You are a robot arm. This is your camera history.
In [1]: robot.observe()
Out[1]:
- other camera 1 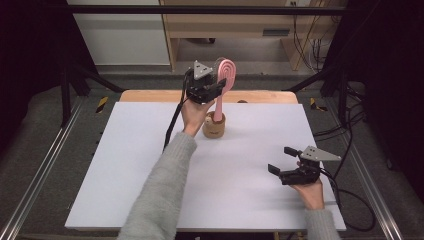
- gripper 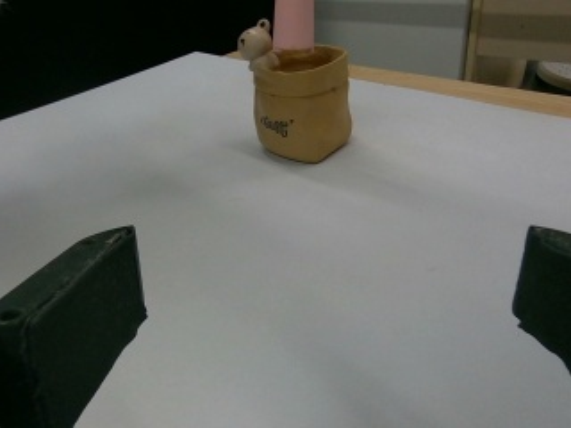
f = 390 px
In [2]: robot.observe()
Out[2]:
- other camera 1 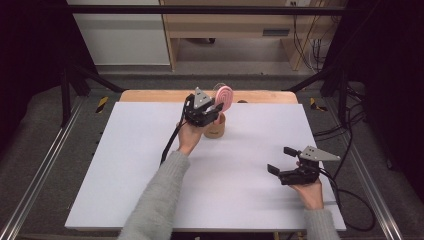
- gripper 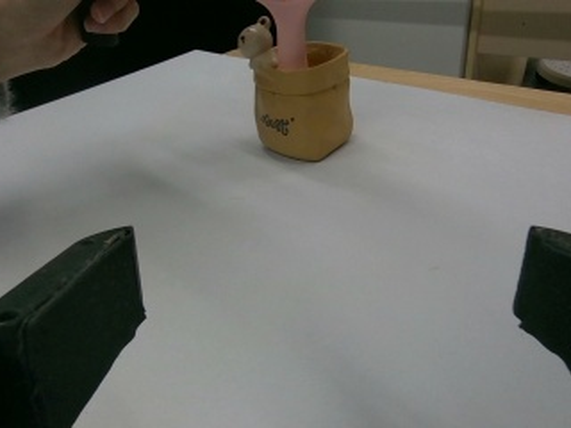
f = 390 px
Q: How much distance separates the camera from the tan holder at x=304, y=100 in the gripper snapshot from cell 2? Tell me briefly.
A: About 29.0 centimetres from the camera.
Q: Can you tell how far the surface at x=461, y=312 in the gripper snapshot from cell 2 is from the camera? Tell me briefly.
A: 18.6 centimetres or so.
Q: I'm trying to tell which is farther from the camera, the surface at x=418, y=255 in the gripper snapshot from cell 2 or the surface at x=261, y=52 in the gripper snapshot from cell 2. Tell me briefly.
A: It would be the surface at x=261, y=52 in the gripper snapshot from cell 2.
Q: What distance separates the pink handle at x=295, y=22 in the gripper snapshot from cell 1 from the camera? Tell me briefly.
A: It's about 29.5 centimetres away.
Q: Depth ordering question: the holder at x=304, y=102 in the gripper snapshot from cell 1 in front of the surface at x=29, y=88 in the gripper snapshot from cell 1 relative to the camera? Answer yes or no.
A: yes
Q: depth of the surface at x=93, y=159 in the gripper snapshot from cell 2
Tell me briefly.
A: It's 38.9 centimetres away.
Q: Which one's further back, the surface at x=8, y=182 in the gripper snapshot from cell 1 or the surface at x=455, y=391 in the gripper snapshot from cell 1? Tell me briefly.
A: The surface at x=8, y=182 in the gripper snapshot from cell 1 is the more distant one.
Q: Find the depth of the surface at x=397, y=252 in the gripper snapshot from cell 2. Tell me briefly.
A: Around 22.5 centimetres.
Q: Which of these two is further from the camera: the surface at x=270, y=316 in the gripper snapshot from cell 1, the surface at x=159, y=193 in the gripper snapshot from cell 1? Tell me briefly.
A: Looks like the surface at x=159, y=193 in the gripper snapshot from cell 1.
